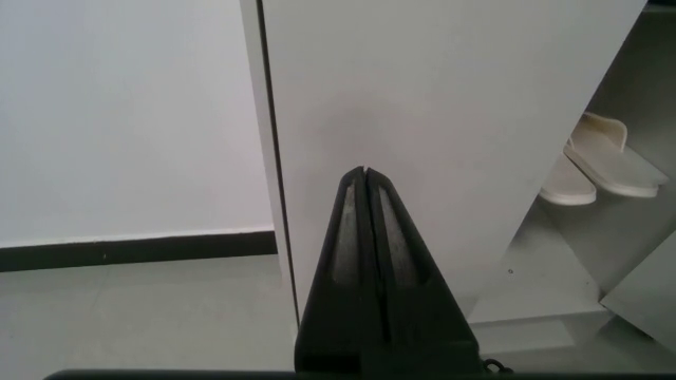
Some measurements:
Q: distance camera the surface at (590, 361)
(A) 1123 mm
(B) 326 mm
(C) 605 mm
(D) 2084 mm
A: C
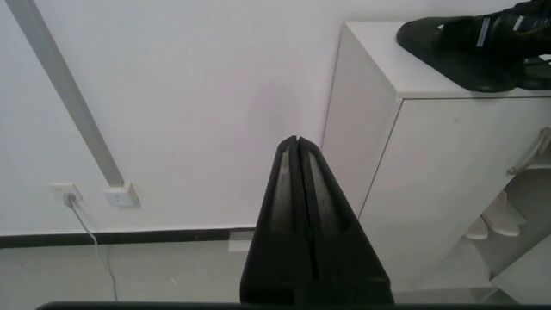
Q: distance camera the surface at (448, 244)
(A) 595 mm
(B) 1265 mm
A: A
